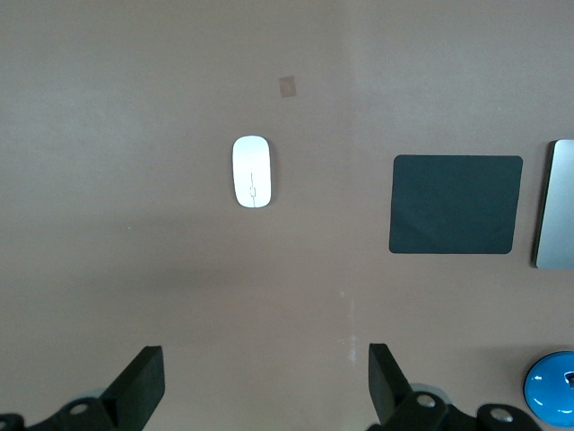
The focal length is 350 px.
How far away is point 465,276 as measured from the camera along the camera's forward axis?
1.931ft

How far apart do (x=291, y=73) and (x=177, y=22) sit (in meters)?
0.186

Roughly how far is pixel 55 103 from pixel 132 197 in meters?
0.184

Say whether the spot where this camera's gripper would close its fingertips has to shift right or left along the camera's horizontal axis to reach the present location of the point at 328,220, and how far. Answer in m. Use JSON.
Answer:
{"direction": "right", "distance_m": 0.074}

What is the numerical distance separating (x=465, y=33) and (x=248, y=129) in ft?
1.167

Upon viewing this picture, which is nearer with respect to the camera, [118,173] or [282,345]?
[118,173]

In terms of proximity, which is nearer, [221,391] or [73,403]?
[73,403]

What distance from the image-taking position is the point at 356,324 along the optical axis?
608mm

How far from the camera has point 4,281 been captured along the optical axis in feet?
1.966

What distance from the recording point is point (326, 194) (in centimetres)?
56.4

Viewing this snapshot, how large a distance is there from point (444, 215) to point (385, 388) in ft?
1.651

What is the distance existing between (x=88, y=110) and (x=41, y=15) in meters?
0.145

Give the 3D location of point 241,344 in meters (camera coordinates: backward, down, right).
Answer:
(-0.618, 0.222, -0.086)

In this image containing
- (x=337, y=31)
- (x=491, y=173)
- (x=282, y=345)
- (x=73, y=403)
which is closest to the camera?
(x=73, y=403)

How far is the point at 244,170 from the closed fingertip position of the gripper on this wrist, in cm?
41.3

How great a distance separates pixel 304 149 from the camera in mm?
550

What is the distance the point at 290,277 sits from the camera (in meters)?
0.592

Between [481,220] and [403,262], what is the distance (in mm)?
144

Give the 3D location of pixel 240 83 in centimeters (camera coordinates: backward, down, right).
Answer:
(-53.1, -20.9, -7.5)

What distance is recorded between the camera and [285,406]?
2.109 ft

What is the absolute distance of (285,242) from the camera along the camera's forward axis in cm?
58.1

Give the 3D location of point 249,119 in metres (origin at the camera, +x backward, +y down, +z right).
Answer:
(-0.542, -0.155, -0.062)

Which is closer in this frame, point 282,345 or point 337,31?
point 337,31

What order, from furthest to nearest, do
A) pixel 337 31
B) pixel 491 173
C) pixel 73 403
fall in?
1. pixel 491 173
2. pixel 337 31
3. pixel 73 403

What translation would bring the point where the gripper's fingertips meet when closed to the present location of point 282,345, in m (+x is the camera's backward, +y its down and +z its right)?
(-0.453, 0.161, -0.002)

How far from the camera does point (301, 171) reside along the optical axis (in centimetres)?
55.7

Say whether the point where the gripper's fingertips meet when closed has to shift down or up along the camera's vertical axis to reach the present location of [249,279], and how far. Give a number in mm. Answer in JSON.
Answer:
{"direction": "down", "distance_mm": 40}
